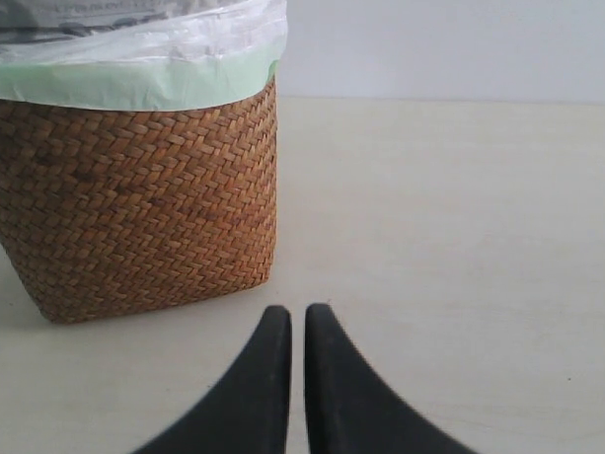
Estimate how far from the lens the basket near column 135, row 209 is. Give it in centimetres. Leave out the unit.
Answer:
27.9
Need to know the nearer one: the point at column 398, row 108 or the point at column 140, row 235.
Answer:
point at column 140, row 235
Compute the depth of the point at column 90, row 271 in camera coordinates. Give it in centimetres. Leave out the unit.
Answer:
29.8
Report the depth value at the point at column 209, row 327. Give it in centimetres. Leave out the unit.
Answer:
33.9
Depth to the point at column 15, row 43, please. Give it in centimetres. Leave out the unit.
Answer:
22.0
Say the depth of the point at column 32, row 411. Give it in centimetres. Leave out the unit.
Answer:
28.7
